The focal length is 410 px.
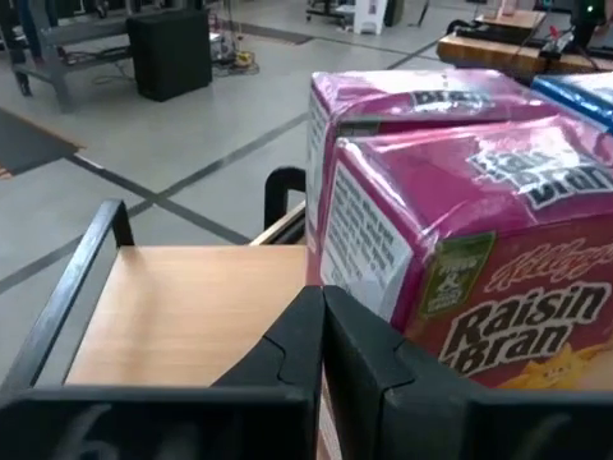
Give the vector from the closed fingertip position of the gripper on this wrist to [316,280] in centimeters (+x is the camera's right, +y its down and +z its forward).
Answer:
(-0.2, -0.2, 4.1)

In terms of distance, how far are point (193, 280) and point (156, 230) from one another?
181.3 cm

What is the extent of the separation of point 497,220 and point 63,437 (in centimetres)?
8.4

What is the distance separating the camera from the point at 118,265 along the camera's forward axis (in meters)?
0.24

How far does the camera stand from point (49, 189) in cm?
217.0

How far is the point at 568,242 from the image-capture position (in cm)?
9.8

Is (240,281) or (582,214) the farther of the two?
(240,281)

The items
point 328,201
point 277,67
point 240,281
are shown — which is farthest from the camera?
point 277,67

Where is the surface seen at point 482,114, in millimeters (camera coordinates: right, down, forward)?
(51, -34, 122)

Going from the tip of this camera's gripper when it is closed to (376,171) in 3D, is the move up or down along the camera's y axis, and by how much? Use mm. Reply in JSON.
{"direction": "up", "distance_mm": 34}

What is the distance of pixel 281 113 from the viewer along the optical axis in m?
3.19

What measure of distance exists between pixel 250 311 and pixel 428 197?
0.15 metres

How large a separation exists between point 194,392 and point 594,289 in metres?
0.12

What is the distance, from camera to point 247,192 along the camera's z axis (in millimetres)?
2250

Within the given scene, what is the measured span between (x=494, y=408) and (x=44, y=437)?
0.04m

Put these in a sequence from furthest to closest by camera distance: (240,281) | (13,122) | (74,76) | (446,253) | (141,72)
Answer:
(74,76) > (141,72) > (13,122) > (240,281) > (446,253)

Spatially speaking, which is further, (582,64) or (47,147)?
(47,147)

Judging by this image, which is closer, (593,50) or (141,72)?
(593,50)

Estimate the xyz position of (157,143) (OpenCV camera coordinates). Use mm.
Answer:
(-983, -568, 2683)

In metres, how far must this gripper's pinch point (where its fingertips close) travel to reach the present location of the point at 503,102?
0.08

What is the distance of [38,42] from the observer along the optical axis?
3.04m

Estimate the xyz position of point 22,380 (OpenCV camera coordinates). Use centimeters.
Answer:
(-10.1, 5.3, 14.0)

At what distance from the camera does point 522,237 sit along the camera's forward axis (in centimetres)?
9.1

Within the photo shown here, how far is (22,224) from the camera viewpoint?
6.278 ft

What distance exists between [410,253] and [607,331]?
0.09m

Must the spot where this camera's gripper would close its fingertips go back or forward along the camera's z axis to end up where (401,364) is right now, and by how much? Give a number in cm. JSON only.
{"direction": "back", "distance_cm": 4.4}

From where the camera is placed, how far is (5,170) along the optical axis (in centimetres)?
229.2
